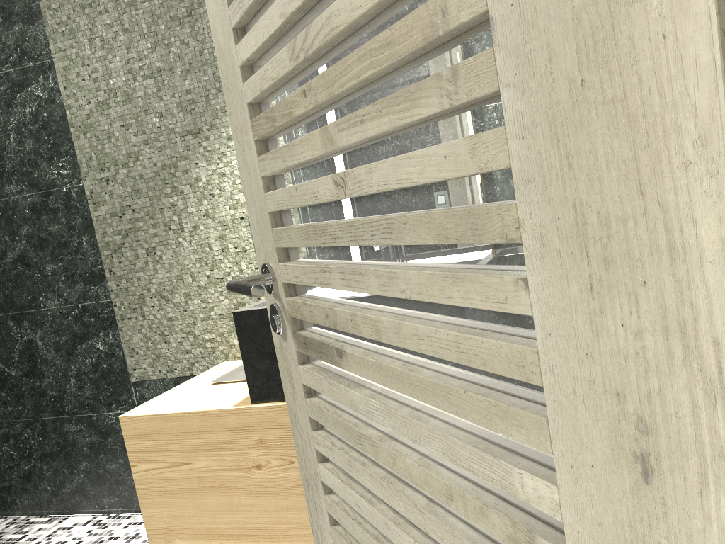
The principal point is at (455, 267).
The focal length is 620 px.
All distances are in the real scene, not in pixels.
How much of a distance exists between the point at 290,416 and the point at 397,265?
653mm

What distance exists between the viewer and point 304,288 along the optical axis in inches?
44.0

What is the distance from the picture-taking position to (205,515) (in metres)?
2.19

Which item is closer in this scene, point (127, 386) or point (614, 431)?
point (614, 431)

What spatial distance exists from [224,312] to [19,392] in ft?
4.27

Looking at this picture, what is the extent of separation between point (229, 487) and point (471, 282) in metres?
1.88

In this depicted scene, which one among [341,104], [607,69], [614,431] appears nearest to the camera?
[607,69]

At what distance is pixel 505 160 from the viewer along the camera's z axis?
53 centimetres

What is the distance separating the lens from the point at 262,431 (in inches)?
81.8

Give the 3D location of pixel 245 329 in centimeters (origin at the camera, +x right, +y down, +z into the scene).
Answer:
(-70, 21, 206)

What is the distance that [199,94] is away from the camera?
2633mm

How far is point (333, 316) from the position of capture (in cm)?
96

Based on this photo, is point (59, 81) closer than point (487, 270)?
No

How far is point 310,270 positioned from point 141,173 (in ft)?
7.06

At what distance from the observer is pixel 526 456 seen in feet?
2.08

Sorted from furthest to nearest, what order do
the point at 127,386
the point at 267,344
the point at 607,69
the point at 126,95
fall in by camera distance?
the point at 127,386, the point at 126,95, the point at 267,344, the point at 607,69

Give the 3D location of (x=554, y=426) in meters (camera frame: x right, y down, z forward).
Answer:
(0.09, 0.14, 0.55)

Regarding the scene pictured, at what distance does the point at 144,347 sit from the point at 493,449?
2.71 metres

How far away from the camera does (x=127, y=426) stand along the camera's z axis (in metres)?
2.21

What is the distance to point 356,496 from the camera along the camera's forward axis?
1.04 m

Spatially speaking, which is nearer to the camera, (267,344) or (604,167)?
(604,167)

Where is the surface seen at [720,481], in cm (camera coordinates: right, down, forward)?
(18, 14, 41)

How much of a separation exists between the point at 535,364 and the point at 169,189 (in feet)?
8.53
